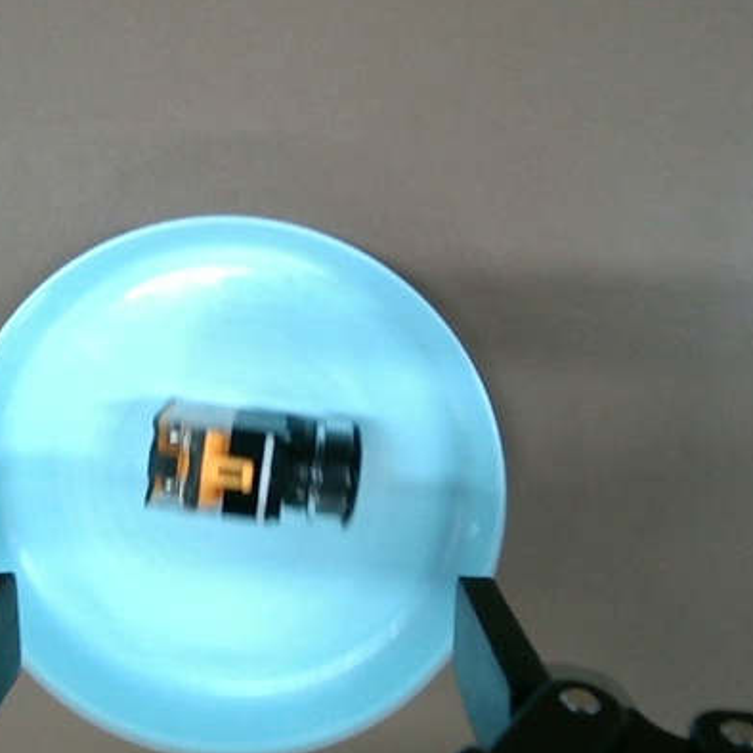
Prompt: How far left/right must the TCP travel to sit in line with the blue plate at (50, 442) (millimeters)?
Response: left 72 mm

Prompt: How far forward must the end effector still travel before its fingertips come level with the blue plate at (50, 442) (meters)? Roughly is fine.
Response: approximately 0.10 m

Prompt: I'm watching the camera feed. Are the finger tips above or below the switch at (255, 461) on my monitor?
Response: below

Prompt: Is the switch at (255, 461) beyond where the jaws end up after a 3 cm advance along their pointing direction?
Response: yes

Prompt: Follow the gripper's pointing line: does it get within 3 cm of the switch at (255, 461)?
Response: yes

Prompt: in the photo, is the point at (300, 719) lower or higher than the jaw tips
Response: lower

